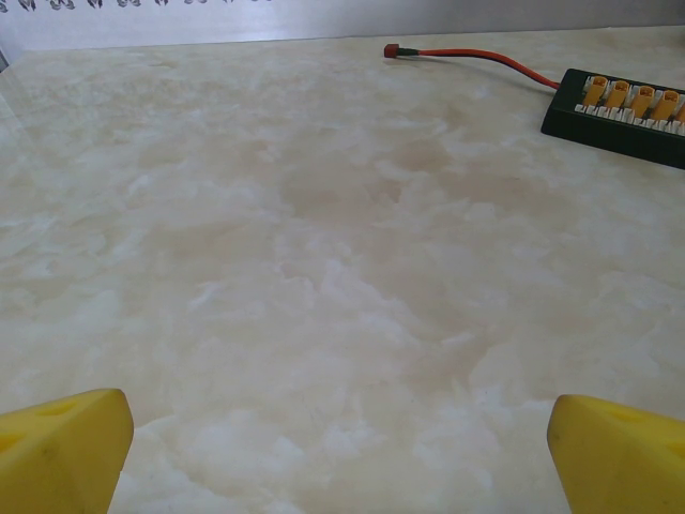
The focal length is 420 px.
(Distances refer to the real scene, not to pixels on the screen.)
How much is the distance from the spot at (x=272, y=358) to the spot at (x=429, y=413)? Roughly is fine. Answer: 7 centimetres
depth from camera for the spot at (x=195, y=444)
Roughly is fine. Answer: 15 centimetres
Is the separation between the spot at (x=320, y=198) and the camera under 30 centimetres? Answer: Yes
